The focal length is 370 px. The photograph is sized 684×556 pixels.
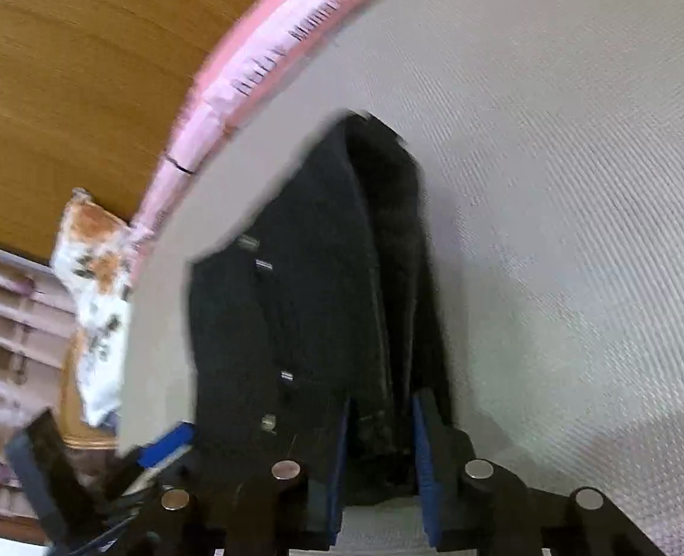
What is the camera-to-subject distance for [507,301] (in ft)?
0.482

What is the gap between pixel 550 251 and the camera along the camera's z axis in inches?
5.45

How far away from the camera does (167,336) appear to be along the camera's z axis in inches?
19.14

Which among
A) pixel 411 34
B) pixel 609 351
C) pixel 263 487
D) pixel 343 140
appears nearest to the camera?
pixel 263 487

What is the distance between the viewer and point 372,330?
0.121 m

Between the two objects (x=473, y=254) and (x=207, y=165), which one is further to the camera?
(x=207, y=165)

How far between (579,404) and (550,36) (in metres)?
0.218

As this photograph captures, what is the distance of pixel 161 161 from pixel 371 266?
0.623 metres

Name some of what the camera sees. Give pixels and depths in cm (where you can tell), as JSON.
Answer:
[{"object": "pants", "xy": [295, 289]}, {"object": "floral cushion", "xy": [98, 282], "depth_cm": 91.5}]

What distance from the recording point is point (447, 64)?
23.2 centimetres

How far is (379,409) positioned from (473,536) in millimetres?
56

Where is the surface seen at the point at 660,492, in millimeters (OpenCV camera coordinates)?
(106, 71, 72)

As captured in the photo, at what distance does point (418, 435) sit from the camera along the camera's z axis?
3.58 inches

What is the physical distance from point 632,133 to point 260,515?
0.197 m

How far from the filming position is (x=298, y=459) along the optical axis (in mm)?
83

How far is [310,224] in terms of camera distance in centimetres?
15.5

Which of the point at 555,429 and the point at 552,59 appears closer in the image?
the point at 555,429

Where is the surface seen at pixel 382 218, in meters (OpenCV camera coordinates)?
(0.015, -0.023, 0.140)
